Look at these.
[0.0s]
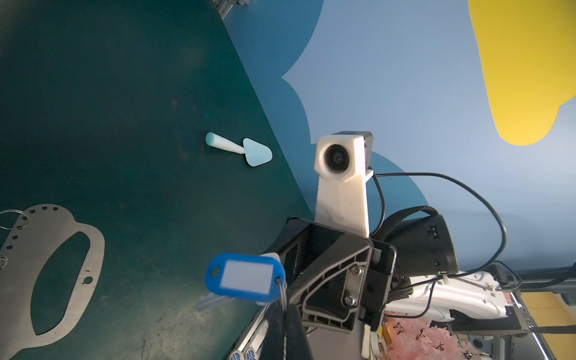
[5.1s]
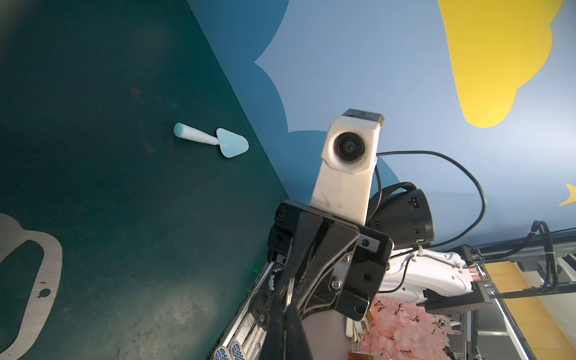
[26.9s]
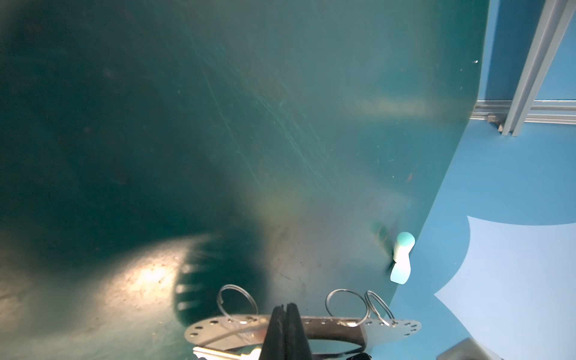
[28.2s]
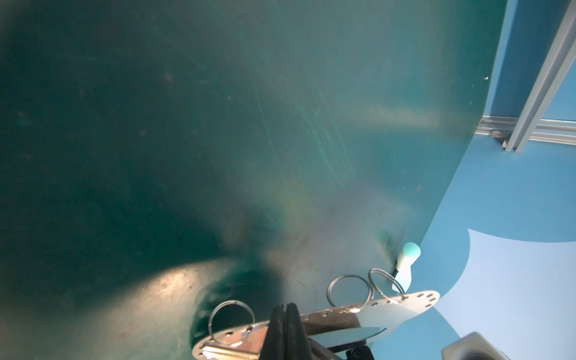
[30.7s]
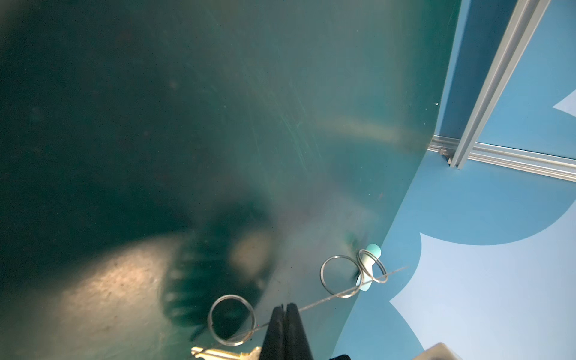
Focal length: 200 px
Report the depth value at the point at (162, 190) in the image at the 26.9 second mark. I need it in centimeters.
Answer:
8.2 cm
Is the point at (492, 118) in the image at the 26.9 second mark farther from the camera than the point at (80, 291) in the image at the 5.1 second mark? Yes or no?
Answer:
Yes
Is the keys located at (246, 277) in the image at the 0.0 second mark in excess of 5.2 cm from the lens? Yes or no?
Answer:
Yes
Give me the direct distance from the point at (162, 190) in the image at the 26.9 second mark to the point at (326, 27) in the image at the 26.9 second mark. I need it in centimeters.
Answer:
11.9 cm
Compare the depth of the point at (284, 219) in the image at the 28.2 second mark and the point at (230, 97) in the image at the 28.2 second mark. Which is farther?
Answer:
The point at (284, 219) in the image at the 28.2 second mark
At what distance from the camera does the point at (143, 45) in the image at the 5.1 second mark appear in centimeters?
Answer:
39.7 cm
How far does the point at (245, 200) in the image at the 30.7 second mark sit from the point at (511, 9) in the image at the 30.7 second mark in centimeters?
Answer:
45.8 cm
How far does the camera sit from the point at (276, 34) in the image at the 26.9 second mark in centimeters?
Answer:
9.5 cm
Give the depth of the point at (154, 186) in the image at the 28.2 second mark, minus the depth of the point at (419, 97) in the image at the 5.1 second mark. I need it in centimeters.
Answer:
-42.2 cm
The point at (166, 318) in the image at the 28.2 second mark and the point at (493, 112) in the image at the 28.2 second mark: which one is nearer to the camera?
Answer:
The point at (166, 318) in the image at the 28.2 second mark
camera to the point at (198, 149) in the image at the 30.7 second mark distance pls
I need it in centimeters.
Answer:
8.1 cm
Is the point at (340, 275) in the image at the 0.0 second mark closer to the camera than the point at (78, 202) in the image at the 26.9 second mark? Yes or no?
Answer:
No
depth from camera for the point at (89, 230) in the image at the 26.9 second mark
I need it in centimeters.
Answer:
7.1 cm
